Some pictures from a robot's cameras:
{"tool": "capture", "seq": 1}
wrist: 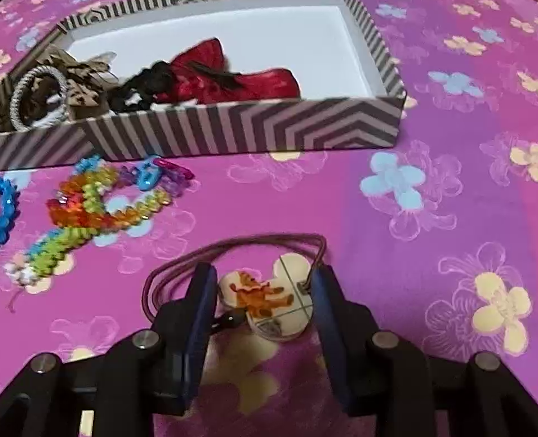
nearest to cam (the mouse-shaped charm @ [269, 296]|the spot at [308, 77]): the mouse-shaped charm @ [269, 296]
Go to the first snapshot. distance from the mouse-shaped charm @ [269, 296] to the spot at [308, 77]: 17.1 centimeters
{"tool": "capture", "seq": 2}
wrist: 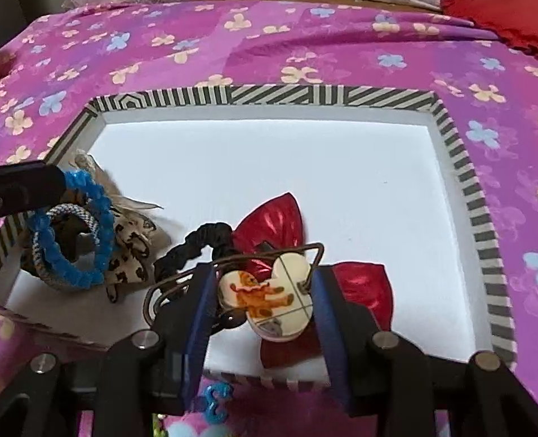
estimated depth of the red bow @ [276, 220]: 20.6 centimeters
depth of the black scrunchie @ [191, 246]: 21.2 centimeters
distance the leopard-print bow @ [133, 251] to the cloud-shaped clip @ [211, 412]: 10.6 centimeters
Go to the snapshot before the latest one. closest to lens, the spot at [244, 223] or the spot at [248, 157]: the spot at [244, 223]
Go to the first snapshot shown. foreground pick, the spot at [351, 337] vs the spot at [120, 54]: the spot at [351, 337]
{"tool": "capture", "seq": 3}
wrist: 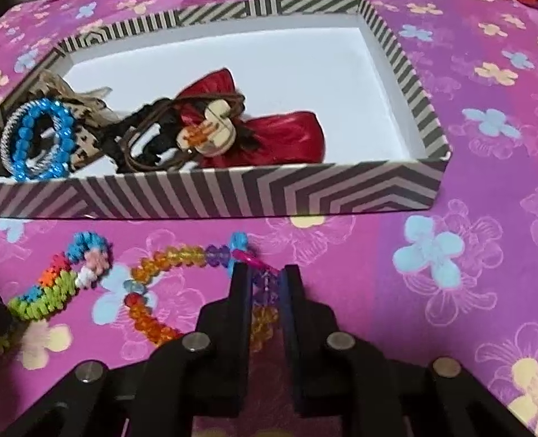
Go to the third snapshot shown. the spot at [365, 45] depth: 26.2 centimeters
